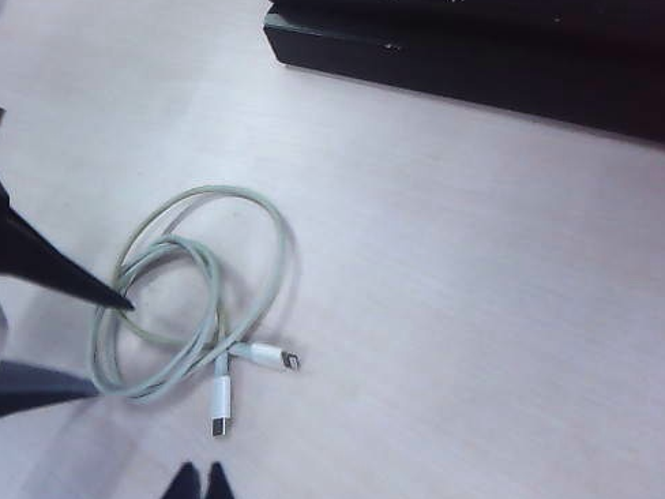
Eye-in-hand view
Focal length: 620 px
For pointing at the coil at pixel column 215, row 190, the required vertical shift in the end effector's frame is down.
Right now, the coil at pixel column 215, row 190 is 22.0 cm from the gripper tips.
